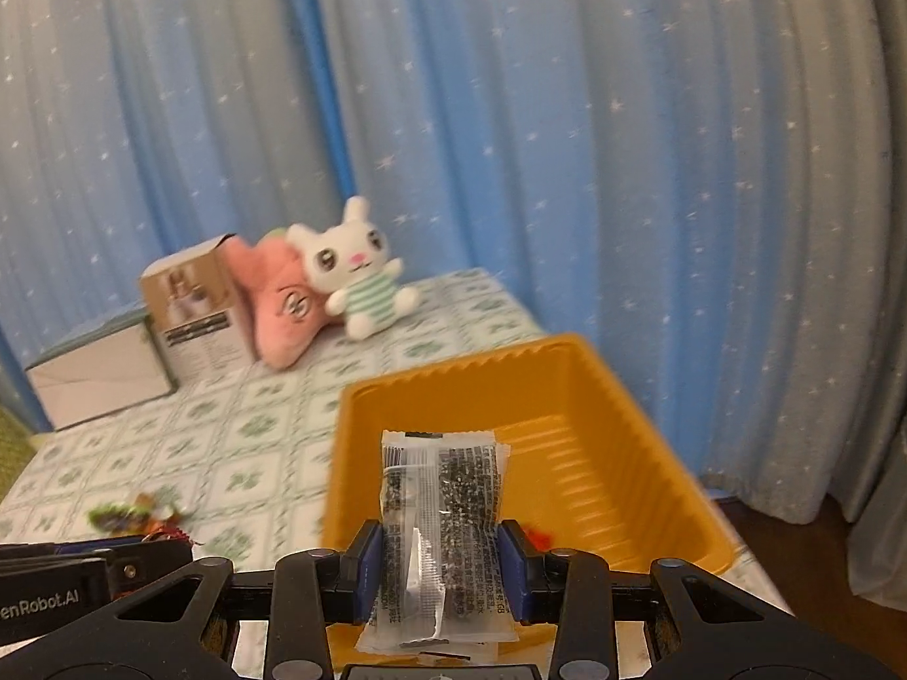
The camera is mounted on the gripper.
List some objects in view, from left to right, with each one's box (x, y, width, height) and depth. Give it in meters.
1. white box: [26, 310, 150, 120], 0.628 m
2. brown cardboard box: [140, 235, 117, 150], 0.642 m
3. pink starfish plush toy: [223, 229, 108, 140], 0.647 m
4. white bunny plush toy: [286, 196, 133, 144], 0.615 m
5. orange plastic bin: [323, 334, 411, 335], 0.369 m

